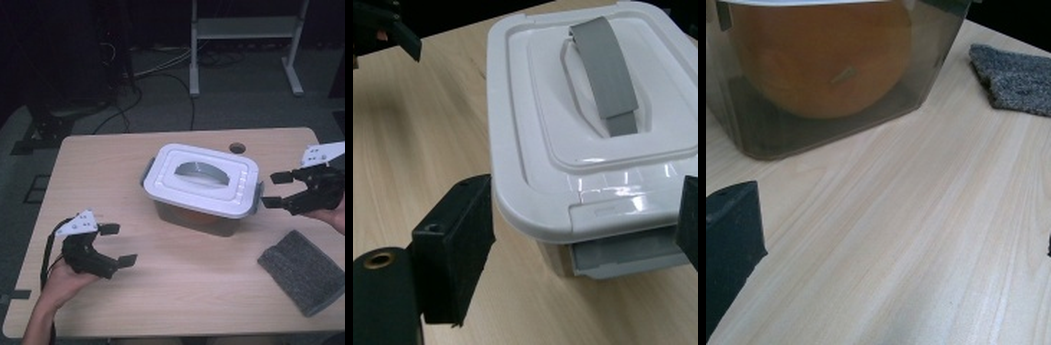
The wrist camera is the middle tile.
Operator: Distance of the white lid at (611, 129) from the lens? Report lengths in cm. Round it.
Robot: Roughly 19 centimeters
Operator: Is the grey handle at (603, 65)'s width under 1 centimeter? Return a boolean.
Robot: False
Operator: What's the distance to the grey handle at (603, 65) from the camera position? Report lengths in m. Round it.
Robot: Roughly 0.19 meters
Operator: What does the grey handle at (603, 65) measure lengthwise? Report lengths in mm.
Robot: Roughly 81 millimeters
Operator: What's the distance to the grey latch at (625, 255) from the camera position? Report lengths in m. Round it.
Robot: Roughly 0.17 meters
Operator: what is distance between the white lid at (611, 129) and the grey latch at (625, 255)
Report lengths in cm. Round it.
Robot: Roughly 8 centimeters
